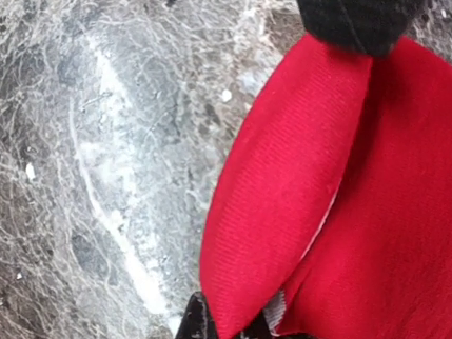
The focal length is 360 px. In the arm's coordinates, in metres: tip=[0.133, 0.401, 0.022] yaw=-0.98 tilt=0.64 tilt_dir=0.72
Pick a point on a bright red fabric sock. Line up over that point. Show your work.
Bright red fabric sock: at (392, 188)
Going straight down, the gripper lands at: (228, 297)
Gap right in the image ≈ 0.042 m
Gap up in the image ≈ 0.028 m
Image right, in the arm's axes = (cos(yaw), sin(yaw)) = (cos(-0.98), sin(-0.98)) = (0.557, -0.830)
Image up, in the arm's axes = (-sin(yaw), cos(yaw)) = (0.830, 0.557)
Move = gap right × image right + gap up × image up = 0.042 × (0.557, -0.830) + 0.028 × (0.830, 0.557) = (0.047, -0.019) m
Target = tip + move = (0.133, 0.401) + (0.047, -0.019) = (0.180, 0.382) m
Length of the move = √(0.047² + (-0.019)²) = 0.051 m
Lined up before the move (within 0.02 m)? 0.051 ≥ 0.02, so no
